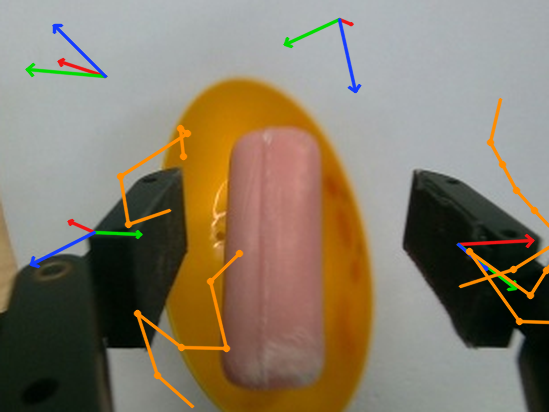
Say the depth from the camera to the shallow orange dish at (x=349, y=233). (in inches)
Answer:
5.6 inches.
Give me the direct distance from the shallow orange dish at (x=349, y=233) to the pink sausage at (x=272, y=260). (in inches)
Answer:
Roughly 1.8 inches.
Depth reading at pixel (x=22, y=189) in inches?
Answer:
Depth: 7.5 inches.
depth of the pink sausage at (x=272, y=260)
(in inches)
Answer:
It's roughly 4.2 inches from the lens.
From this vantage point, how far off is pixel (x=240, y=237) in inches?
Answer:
4.3 inches.
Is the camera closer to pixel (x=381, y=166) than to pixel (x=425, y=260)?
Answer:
no
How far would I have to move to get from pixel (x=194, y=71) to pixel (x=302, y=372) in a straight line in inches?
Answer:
I get 6.6 inches.
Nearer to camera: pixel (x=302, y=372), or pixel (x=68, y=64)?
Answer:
Pixel (x=302, y=372) is in front.
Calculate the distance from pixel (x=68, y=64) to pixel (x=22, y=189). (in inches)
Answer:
~2.8 inches
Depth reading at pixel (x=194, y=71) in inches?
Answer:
Close to 8.3 inches.
